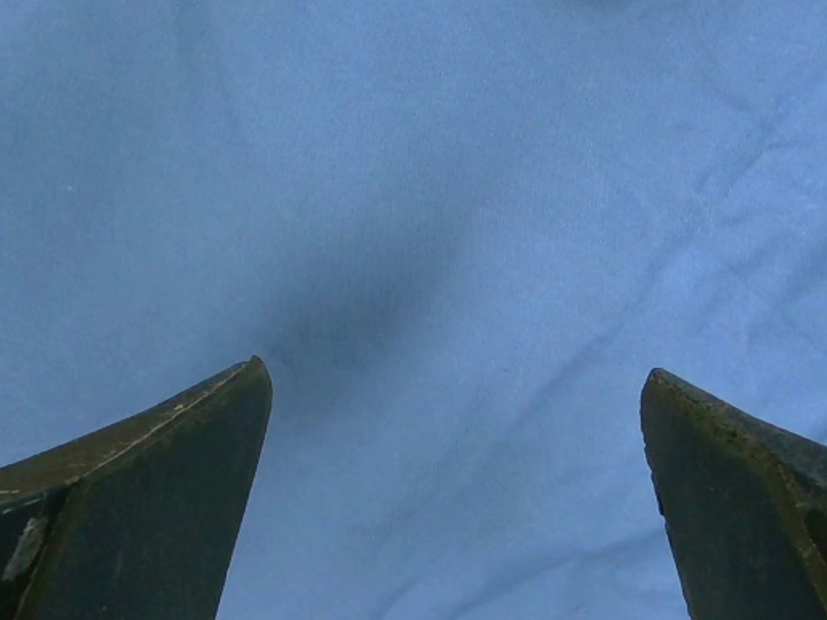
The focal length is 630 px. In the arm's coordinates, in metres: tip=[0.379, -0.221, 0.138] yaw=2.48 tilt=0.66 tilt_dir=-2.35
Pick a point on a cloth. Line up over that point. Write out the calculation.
Cloth: pixel (458, 167)
Going straight down, the gripper lands at: (432, 288)
Error right in the image: about 0.011 m
Error up in the image: about 0.049 m
Image right, in the arm's axes = (cos(yaw), sin(yaw)) = (cos(2.48), sin(2.48)) = (-0.789, 0.614)
Image up, in the arm's axes = (-sin(yaw), cos(yaw)) = (-0.614, -0.789)
Move = error right * image right + error up * image up = 0.011 * (-0.789, 0.614) + 0.049 * (-0.614, -0.789) = (-0.039, -0.032) m
New position = tip + move = (0.379, -0.221) + (-0.039, -0.032) = (0.340, -0.253) m
Length of the move = sqrt((-0.039)^2 + (-0.032)^2) = 0.050 m
Lined up to begin with (within 0.02 m)? 0.050 >= 0.02, so no
